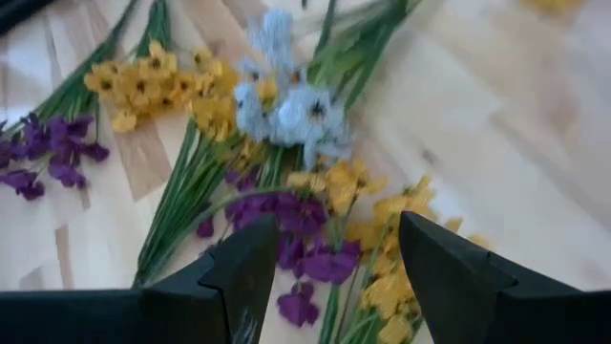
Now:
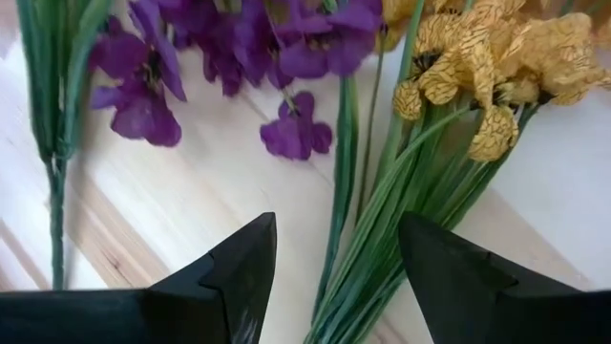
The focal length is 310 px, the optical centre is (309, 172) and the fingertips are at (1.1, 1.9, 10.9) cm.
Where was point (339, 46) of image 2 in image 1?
[335, 270]
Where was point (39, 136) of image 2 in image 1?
[139, 261]
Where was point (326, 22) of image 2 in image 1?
[330, 260]
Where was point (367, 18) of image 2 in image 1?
[348, 262]
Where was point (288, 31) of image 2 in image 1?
[309, 255]
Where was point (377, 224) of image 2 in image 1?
out of view
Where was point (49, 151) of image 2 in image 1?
[140, 273]
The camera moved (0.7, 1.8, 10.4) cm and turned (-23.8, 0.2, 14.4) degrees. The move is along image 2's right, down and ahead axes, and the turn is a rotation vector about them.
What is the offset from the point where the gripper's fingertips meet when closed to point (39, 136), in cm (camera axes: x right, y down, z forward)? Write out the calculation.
Same point in image 1: (139, 261)
Lens distortion: small
With the camera's turn undone = (139, 261) rotated by (23.8, -0.2, -14.4) degrees = (157, 168)
Shift in x = 157 − 39 = 118 px
Pixels from centre = 157 − 309 = -152 px
Depth = (focal length × move right − pixels from centre × move ahead) ÷ shift = (310 × 0.7 − (-152) × 10.4) ÷ 118 = (217 − (-1580.8)) ÷ 118 = 1797.8 ÷ 118 = 15.2 cm
Right of the camera ≈ -13.5 cm
Down from the camera ≈ -1.8 cm
Offset = (right, down, depth) − fingertips = (-13.5, -1.8, 15.2) − (1.1, 1.9, 10.9) = (-14.6, -3.7, 4.3) cm
If I closed now, would that point be between the fingertips? no
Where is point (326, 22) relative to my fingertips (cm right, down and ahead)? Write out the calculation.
Same point in image 1: (330, 260)
Lens distortion: small
With the camera's turn undone = (330, 260) rotated by (23.8, -0.2, -14.4) degrees = (333, 122)
Shift in y = 122 − 22 = 100 px
Pixels from centre = 122 − 172 = -50 px
Depth = (focal length × move down − pixels from centre × move ahead) ÷ shift = (310 × 1.8 − (-50) × 10.4) ÷ 100 = (558 − (-520)) ÷ 100 = 1078 ÷ 100 = 10.8 cm
Right of the camera = (x − centre x) × depth ÷ focal length = (326 − 309) × 10.8 ÷ 310 = 0.6 cm
Down from the camera = (y − centre y) × depth ÷ focal length = (22 − 172) × 10.8 ÷ 310 = -5.2 cm
Offset = (right, down, depth) − fingertips = (0.6, -5.2, 10.8) − (1.1, 1.9, 10.9) = (-0.5, -7.1, -0.1) cm
If I closed now, would that point be between the fingertips? no
